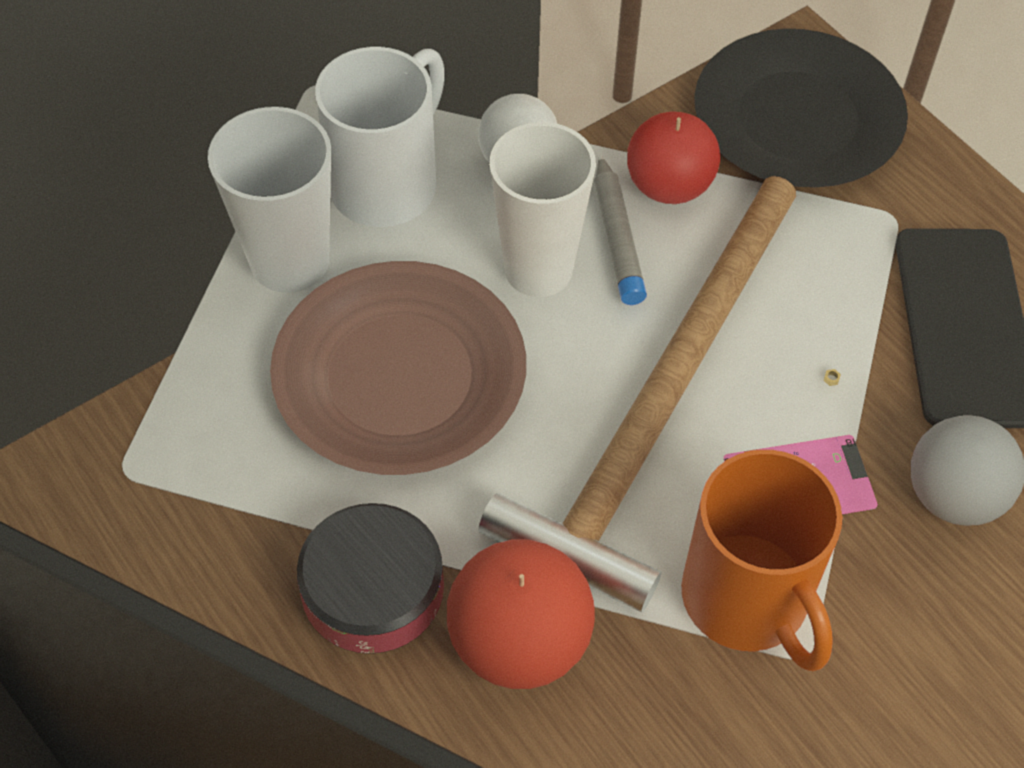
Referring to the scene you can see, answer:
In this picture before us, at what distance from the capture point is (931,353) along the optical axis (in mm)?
1011

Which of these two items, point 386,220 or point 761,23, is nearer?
point 386,220

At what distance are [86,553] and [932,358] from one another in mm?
552

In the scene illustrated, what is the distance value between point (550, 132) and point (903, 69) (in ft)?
4.451

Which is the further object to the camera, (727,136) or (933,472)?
(727,136)

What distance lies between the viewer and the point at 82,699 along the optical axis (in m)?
0.608

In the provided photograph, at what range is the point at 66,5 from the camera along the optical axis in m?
1.217

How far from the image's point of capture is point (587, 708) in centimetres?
88.9

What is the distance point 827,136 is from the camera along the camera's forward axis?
43.98 inches

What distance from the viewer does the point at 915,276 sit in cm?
104.5

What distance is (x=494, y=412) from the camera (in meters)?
0.977

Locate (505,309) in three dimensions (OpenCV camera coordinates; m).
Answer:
(-0.004, -0.049, 1.017)

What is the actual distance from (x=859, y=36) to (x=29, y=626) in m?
1.901

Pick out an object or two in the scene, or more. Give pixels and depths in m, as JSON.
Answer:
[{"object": "mug", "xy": [766, 532], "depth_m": 0.934}, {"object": "plate", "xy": [398, 367], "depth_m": 1.007}]

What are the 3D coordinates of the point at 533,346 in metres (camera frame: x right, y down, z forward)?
(0.014, -0.025, 1.022)

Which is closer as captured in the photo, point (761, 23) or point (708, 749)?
point (708, 749)

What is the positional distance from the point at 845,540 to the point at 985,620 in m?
0.094

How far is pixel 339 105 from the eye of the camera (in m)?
1.058
